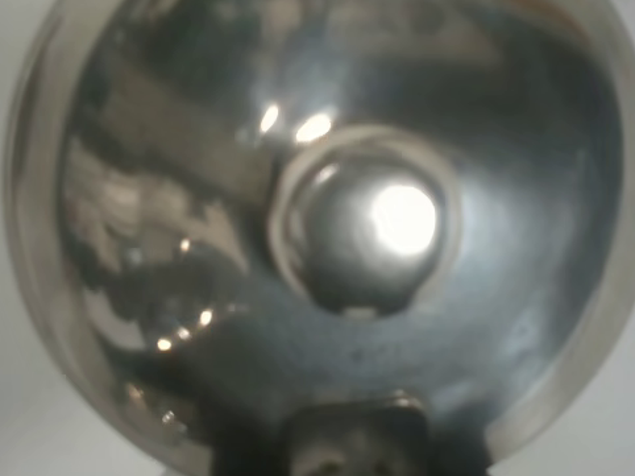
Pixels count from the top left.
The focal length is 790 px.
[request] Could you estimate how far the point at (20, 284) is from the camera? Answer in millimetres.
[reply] 227 mm, roughly.
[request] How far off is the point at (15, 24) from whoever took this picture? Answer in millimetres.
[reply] About 187 mm.
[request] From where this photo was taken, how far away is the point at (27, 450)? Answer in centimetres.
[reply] 26.6 cm.
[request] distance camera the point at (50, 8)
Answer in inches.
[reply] Estimated at 7.5 in.
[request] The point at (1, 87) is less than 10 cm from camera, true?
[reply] No.
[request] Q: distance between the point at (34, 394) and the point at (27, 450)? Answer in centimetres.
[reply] The distance is about 2.4 cm.
